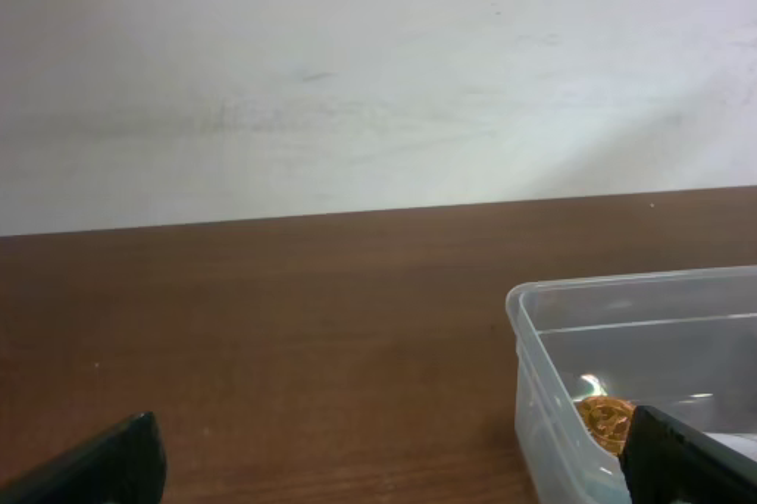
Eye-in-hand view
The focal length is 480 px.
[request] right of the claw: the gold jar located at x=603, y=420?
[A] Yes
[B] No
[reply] A
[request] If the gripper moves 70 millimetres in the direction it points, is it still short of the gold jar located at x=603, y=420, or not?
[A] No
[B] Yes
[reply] B
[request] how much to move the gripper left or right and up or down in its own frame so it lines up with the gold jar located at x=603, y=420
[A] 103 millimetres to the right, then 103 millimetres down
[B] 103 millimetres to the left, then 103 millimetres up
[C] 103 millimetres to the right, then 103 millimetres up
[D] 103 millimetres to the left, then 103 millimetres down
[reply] A
